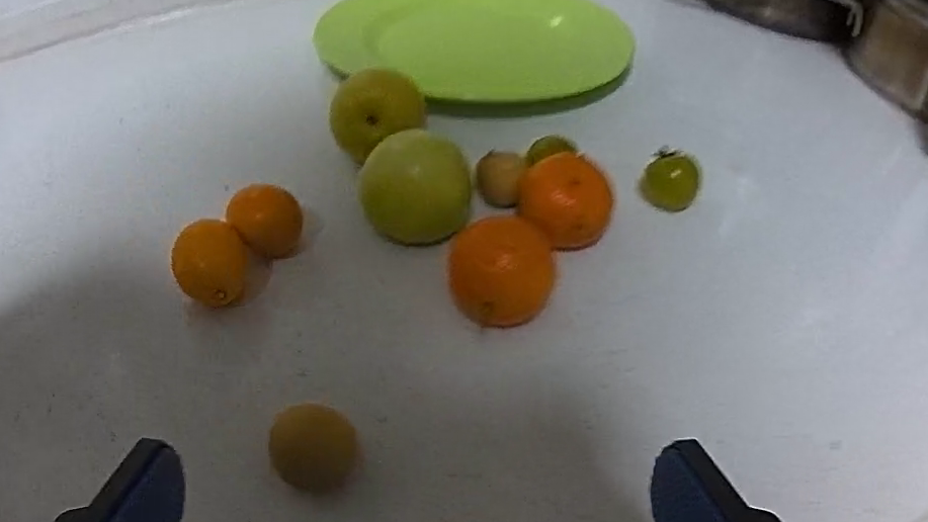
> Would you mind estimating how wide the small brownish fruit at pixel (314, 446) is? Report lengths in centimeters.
about 2.9 centimeters
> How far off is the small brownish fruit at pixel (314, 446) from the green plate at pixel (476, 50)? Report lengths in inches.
about 12.6 inches
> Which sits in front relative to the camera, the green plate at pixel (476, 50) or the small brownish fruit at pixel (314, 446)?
the small brownish fruit
